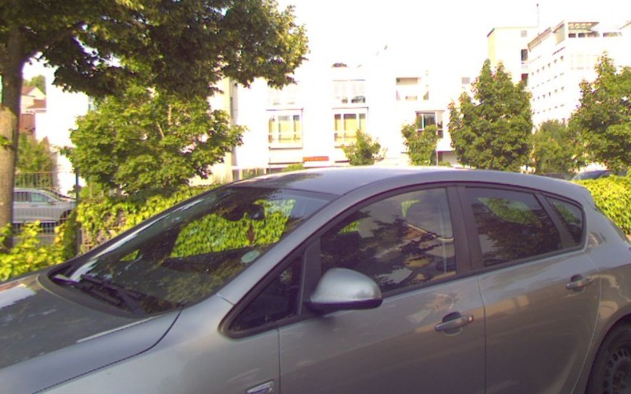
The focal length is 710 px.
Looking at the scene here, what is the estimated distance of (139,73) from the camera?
9245mm

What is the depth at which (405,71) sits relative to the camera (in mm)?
77621

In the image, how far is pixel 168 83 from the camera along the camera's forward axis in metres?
9.21

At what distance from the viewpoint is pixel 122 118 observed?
18637 mm

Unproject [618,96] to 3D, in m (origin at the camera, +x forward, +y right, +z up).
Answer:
(24.58, 10.94, 3.48)

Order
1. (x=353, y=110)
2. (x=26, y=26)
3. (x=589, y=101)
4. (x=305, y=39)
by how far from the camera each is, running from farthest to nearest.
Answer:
(x=353, y=110) > (x=589, y=101) > (x=305, y=39) > (x=26, y=26)

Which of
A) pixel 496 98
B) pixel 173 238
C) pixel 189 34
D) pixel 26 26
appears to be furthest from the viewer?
pixel 496 98

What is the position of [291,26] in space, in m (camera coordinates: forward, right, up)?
(10.00, -0.32, 2.33)

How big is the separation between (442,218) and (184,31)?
622cm

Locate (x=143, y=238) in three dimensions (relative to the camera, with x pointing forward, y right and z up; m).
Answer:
(3.82, -0.89, -0.20)

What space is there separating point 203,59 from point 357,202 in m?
7.46

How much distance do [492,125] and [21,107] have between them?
25.9m

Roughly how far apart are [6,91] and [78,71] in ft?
2.82

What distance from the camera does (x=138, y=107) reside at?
727 inches

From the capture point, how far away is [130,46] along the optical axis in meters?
8.77

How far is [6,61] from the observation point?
27.4ft

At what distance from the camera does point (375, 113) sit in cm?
7160

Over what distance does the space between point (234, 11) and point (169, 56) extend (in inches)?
45.4

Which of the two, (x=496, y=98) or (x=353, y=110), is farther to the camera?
(x=353, y=110)

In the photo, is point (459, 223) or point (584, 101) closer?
point (459, 223)

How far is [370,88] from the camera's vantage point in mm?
71521

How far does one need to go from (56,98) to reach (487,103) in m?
53.9
